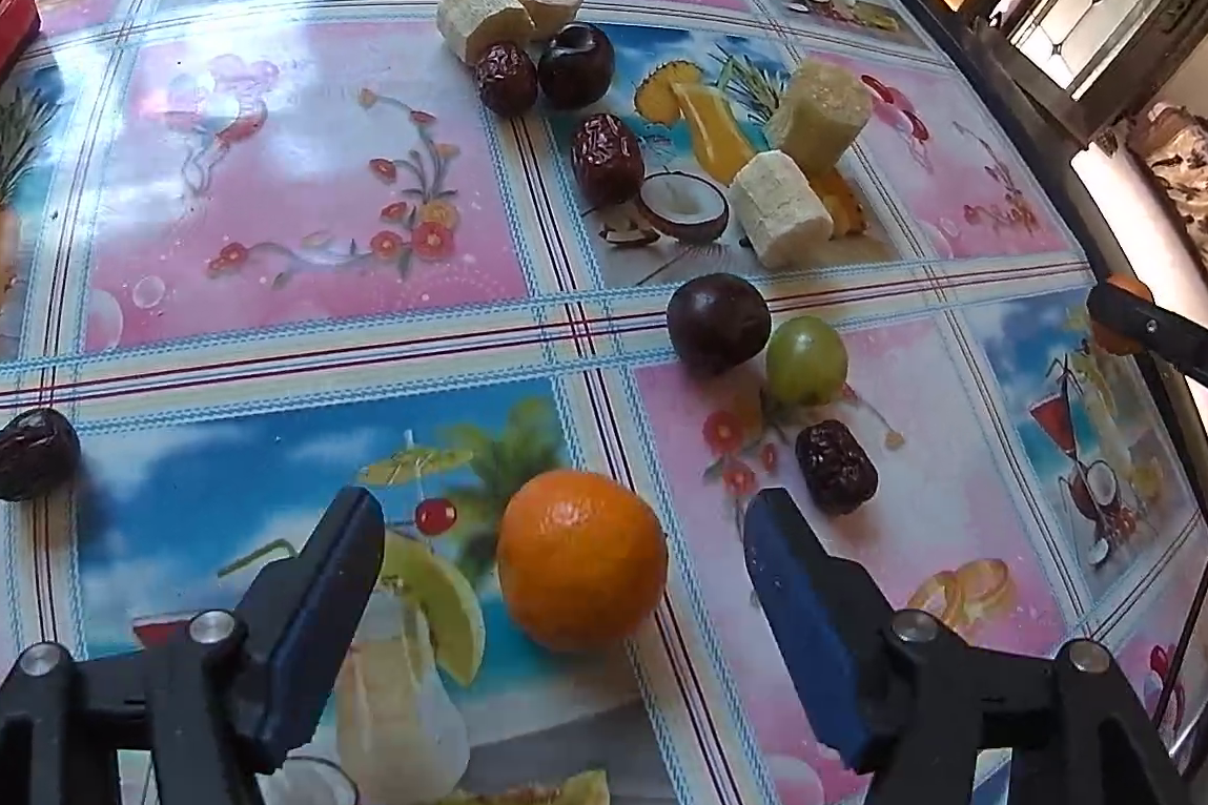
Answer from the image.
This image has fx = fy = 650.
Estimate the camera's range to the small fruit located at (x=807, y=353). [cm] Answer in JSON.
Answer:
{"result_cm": 15.7}
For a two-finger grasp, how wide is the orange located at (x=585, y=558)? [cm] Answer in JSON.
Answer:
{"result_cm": 3.1}
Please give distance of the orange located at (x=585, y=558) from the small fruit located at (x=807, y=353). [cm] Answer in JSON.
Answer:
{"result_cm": 8.4}
